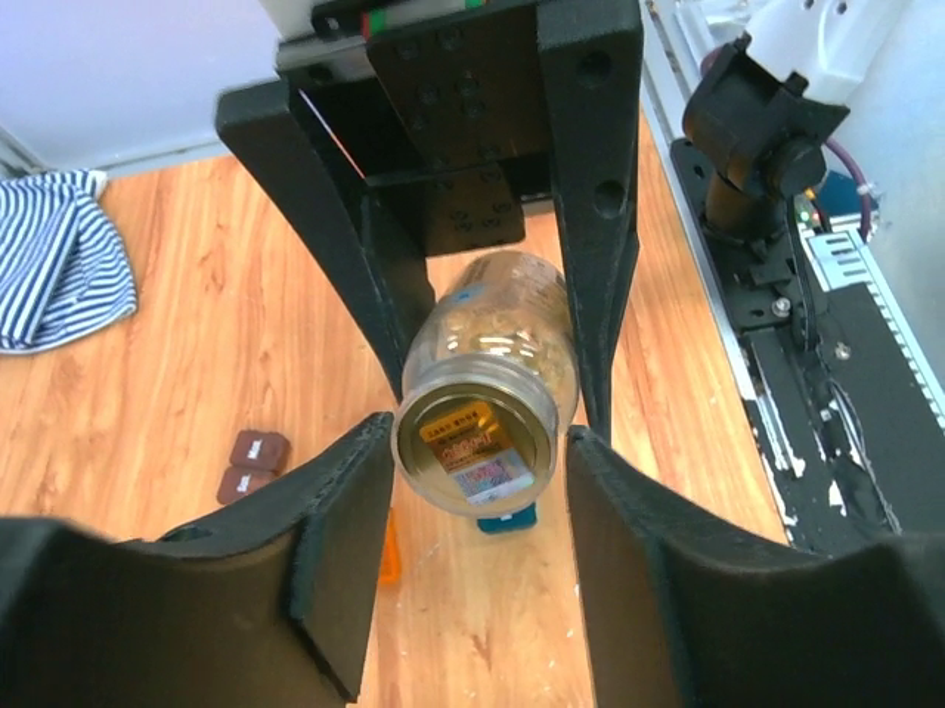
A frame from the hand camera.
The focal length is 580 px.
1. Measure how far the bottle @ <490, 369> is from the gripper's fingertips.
2.4 centimeters.
